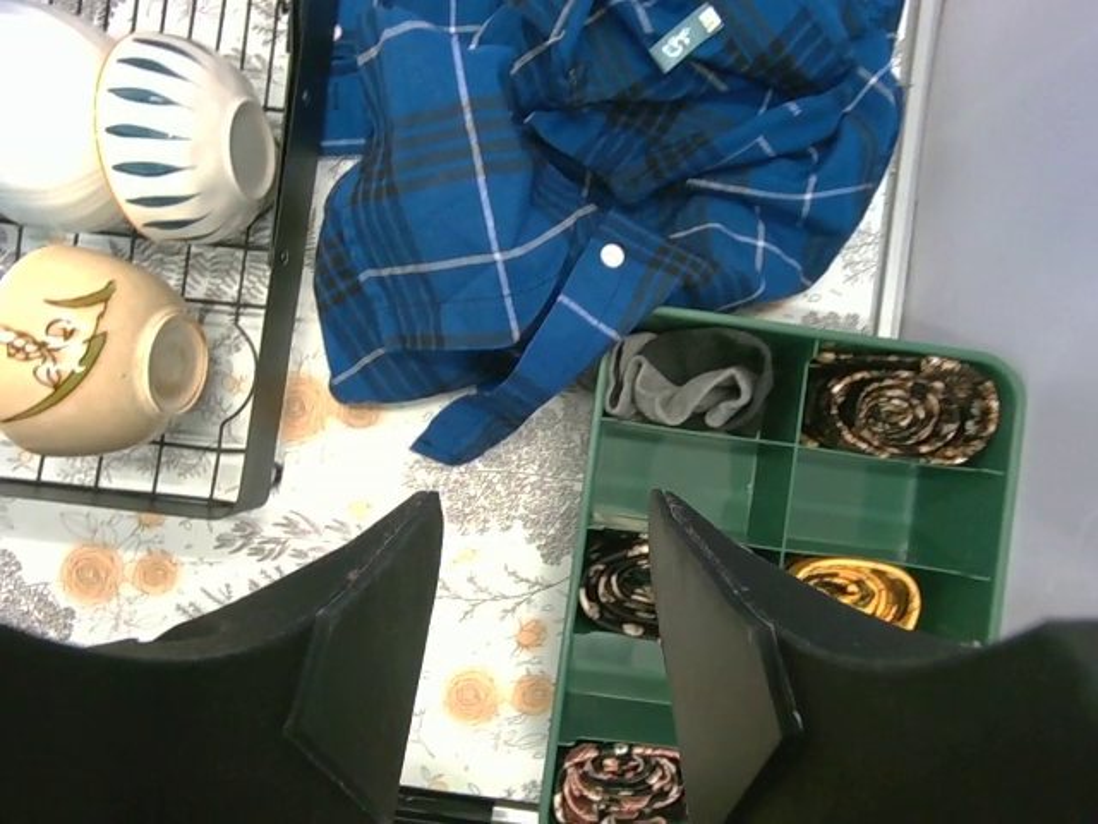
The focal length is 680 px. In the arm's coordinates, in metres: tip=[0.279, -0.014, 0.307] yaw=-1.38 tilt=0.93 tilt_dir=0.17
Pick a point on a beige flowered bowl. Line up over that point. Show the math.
Beige flowered bowl: at (86, 352)
Spot straight below the gripper: (538, 473)
Offset right in the picture ≈ -0.219 m
Offset up in the picture ≈ 0.061 m
Picture right, in the arm's axes = (cos(yaw), sin(yaw)) = (cos(-1.38), sin(-1.38)) = (0.190, -0.982)
Picture up, in the arm's axes = (-sin(yaw), cos(yaw)) = (0.982, 0.190)
Move = offset right × picture right + offset up × picture up = -0.219 × (0.190, -0.982) + 0.061 × (0.982, 0.190) = (0.018, 0.227) m
Target = tip + move = (0.279, -0.014) + (0.018, 0.227) = (0.297, 0.213) m
Length of the move = √(0.018² + 0.227²) = 0.228 m
Lined up before moving (within 0.02 m)? 0.228 ≥ 0.02, so no
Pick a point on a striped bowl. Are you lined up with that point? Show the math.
Striped bowl: at (180, 138)
Spot straight below the gripper: (538, 473)
Offset right in the picture ≈ -0.180 m
Offset up in the picture ≈ 0.170 m
Picture right, in the arm's axes = (cos(yaw), sin(yaw)) = (cos(-1.38), sin(-1.38)) = (0.190, -0.982)
Picture up, in the arm's axes = (-sin(yaw), cos(yaw)) = (0.982, 0.190)
Move = offset right × picture right + offset up × picture up = -0.180 × (0.190, -0.982) + 0.170 × (0.982, 0.190) = (0.133, 0.209) m
Target = tip + move = (0.279, -0.014) + (0.133, 0.209) = (0.412, 0.195) m
Length of the move = √(0.133² + 0.209²) = 0.248 m
Lined up (within 0.02 m)? 0.248 ≥ 0.02, so no
